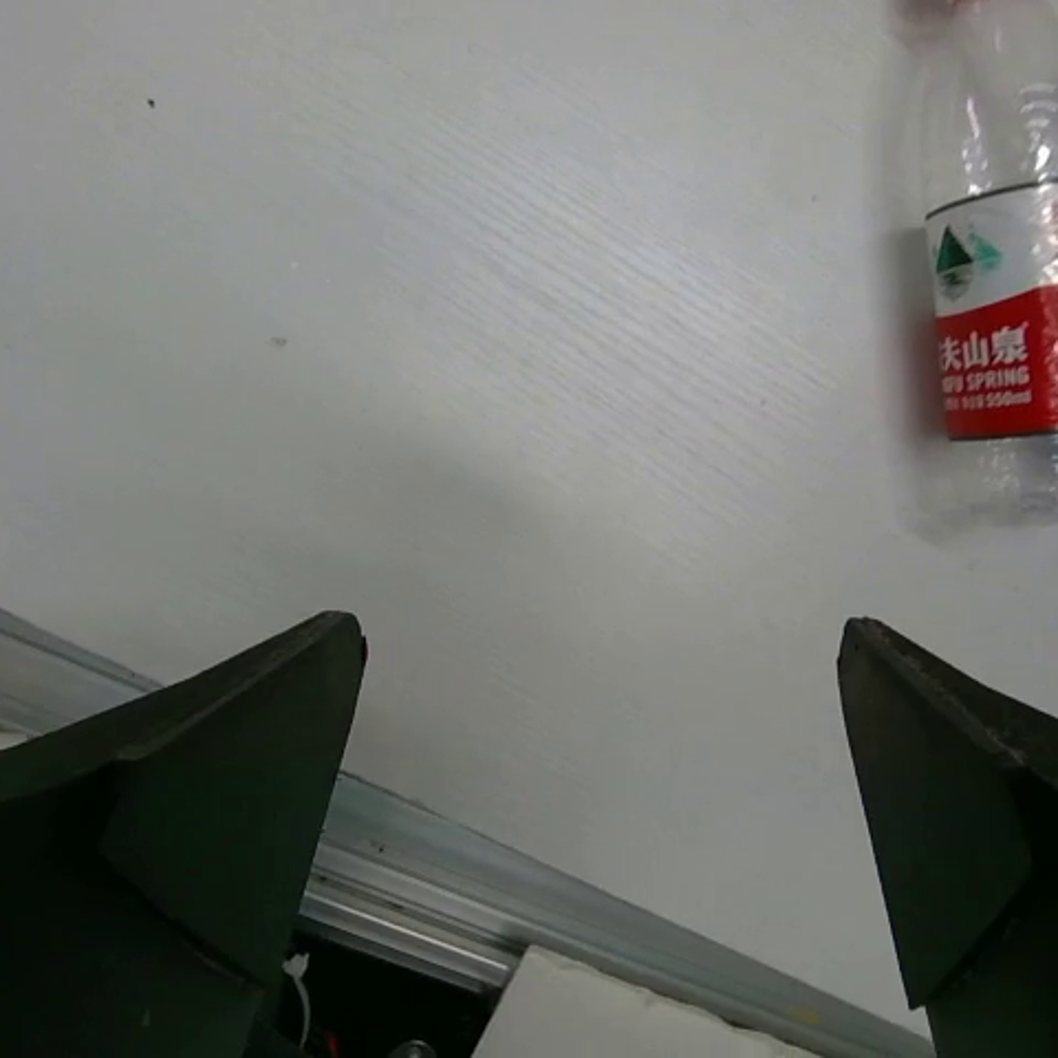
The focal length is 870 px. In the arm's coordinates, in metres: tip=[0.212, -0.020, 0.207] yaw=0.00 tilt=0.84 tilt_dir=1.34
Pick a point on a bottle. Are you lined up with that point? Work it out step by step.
Bottle: at (1008, 148)
Spot straight below the gripper: (493, 542)
Error right in the picture ≈ 0.210 m
Error up in the picture ≈ 0.161 m
Picture right, in the arm's axes = (cos(yaw), sin(yaw)) = (cos(0.00), sin(0.00)) = (1.000, 0.000)
Picture up, in the arm's axes = (-sin(yaw), cos(yaw)) = (0.000, 1.000)
Move = error right × picture right + error up × picture up = 0.210 × (1.000, 0.000) + 0.161 × (0.000, 1.000) = (0.210, 0.161) m
New position = tip + move = (0.212, -0.020) + (0.210, 0.161) = (0.422, 0.141) m
Distance to move = √(0.210² + 0.161²) = 0.265 m
Lined up (within 0.02 m)? 0.265 ≥ 0.02, so no
